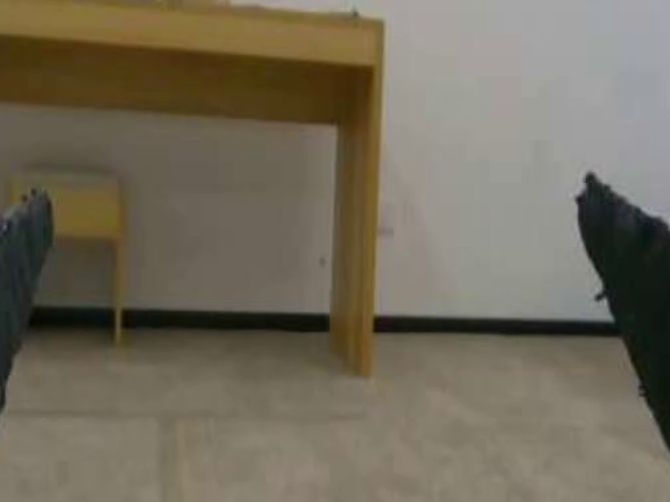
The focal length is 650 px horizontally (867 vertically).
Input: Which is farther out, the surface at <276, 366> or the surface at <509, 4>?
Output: The surface at <509, 4> is further.
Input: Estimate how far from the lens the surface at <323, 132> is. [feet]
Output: That's 7.7 feet.
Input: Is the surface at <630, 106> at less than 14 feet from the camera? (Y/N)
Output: Y.
